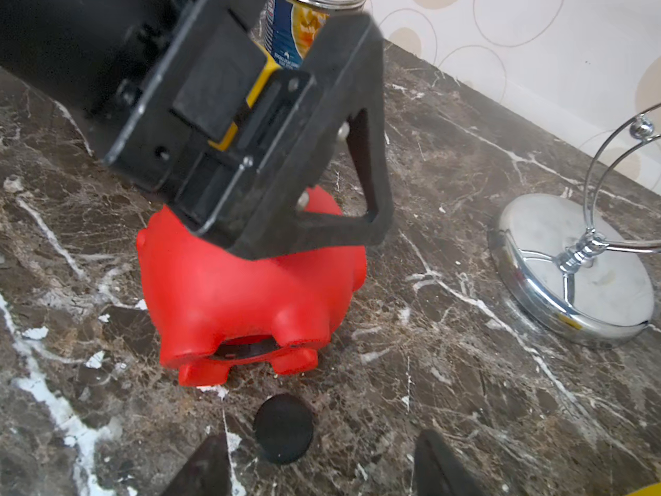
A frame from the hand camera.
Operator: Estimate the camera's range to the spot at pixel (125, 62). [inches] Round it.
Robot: That's 4 in.
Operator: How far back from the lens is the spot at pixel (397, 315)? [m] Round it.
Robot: Around 0.27 m.
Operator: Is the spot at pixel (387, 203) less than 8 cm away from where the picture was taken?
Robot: No
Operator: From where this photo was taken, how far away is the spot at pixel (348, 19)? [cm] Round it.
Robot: About 10 cm from the camera.
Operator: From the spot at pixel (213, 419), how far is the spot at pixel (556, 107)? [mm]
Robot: Straight line: 550 mm.
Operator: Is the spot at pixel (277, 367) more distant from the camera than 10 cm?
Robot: Yes
